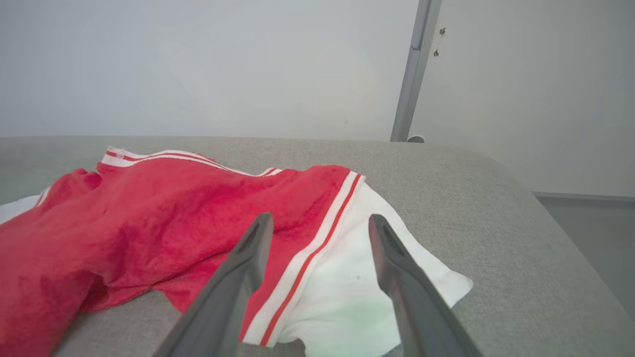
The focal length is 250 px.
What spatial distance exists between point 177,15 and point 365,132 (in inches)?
16.13

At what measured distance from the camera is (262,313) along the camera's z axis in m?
0.15

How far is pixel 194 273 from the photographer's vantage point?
6.87 inches

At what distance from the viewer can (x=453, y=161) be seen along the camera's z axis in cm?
33.1

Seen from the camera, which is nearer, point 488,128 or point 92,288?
point 92,288

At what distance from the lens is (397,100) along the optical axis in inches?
19.69

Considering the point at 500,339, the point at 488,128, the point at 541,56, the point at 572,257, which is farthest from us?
the point at 488,128

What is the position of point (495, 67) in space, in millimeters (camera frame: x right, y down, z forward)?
(378, -237, 512)

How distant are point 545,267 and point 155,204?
12.25 inches

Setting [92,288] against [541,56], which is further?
[541,56]

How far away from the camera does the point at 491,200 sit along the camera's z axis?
27.0cm

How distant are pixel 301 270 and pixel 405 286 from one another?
0.369 feet

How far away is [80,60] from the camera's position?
447 mm

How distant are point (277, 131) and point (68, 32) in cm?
41.5

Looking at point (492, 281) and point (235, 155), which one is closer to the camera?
point (492, 281)

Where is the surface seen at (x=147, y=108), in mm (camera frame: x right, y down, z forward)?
(-360, -148, 514)

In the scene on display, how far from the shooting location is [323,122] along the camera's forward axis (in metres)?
0.53

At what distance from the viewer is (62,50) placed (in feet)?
1.43

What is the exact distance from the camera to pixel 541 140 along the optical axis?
2.022 ft

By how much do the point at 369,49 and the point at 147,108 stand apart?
0.47 metres

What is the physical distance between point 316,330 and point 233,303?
104mm

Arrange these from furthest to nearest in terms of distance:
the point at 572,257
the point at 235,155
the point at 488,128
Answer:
1. the point at 488,128
2. the point at 235,155
3. the point at 572,257

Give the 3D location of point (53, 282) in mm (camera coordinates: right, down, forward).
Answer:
(-159, 62, 141)
